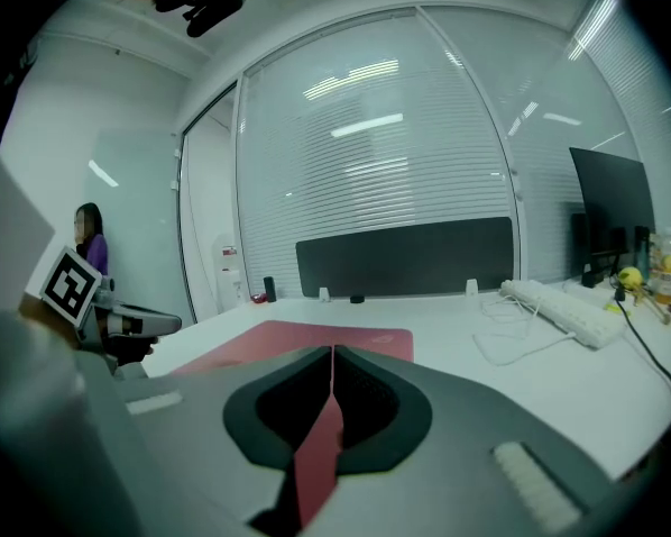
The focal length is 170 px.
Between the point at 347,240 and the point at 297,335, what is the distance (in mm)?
359

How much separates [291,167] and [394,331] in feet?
2.46

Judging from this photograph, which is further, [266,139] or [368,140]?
[266,139]

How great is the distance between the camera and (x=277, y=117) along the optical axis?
2.183ft

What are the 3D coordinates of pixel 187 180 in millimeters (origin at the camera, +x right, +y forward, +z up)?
(-1658, 1407, 981)

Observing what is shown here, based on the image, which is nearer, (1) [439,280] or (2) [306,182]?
(1) [439,280]

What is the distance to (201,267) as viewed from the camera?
1635 mm

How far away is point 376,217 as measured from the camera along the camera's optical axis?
0.59 metres

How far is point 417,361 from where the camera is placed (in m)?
0.26

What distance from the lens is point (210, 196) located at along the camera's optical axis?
170.1 cm

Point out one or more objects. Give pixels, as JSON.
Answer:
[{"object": "person", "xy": [90, 246]}]

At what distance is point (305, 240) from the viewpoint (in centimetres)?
66.7

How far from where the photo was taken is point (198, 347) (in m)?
0.37

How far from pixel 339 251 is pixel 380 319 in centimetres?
28.9

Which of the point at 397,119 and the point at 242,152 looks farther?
the point at 242,152

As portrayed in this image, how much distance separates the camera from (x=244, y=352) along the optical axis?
34.3 cm

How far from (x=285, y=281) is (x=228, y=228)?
1.75 meters

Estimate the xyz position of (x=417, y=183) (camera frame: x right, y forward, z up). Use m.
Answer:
(0.286, 0.518, 0.292)
